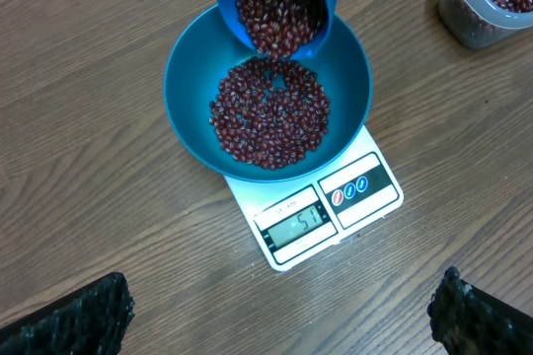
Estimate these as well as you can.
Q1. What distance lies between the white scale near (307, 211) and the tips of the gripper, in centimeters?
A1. ~22.4 cm

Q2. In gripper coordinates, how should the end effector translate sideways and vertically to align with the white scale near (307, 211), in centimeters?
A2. 2.0 cm right / 9.7 cm down

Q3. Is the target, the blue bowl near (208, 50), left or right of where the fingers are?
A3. left

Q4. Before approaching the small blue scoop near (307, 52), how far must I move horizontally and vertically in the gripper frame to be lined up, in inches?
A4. 0.7 in right / 1.9 in up

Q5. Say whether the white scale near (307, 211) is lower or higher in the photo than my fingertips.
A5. higher

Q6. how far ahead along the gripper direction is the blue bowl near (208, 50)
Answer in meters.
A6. ~0.247 m

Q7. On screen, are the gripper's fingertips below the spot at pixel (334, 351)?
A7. no

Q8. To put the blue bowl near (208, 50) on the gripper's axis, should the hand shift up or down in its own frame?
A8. up

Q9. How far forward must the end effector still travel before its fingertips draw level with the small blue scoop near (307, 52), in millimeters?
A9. ~217 mm

